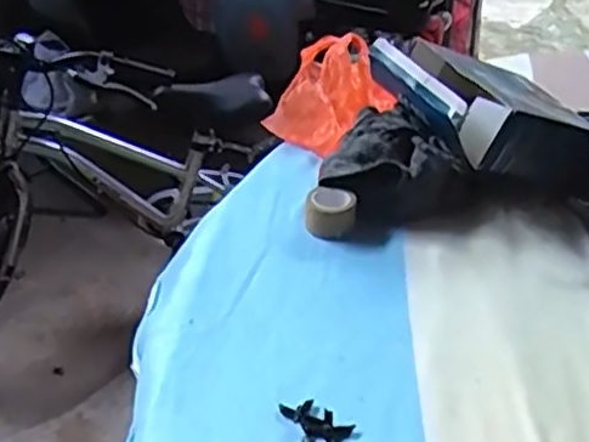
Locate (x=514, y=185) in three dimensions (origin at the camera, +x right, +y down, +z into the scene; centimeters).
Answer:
(17.4, -2.8, 60.5)

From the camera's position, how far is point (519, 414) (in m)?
0.42

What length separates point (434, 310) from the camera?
19.72 inches

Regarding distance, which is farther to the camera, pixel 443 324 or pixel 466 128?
pixel 466 128

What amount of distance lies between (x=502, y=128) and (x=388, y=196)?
0.10 meters

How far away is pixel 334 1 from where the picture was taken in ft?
6.84

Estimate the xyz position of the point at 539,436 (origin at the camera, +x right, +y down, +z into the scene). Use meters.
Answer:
(0.132, 0.116, 0.411)

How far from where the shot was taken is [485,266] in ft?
1.78

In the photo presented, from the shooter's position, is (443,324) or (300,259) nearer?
(443,324)

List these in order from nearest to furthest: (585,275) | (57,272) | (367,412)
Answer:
(367,412)
(585,275)
(57,272)

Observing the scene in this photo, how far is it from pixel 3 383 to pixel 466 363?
145.5 cm

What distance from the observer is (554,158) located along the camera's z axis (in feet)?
1.98

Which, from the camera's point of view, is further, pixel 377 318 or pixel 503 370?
pixel 377 318

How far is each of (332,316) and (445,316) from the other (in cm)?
7.3

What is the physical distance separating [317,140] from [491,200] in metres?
0.17

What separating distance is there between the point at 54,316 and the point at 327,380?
1.60m

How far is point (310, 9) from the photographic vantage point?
2107 mm

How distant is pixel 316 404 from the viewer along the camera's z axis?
1.400 feet

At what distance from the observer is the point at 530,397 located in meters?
0.43

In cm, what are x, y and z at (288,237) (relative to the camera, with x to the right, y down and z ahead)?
(-0.4, 1.2, 57.1)

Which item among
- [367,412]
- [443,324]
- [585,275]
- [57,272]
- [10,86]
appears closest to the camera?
[367,412]

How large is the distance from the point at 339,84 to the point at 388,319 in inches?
11.99

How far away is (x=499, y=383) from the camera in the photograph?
441 mm
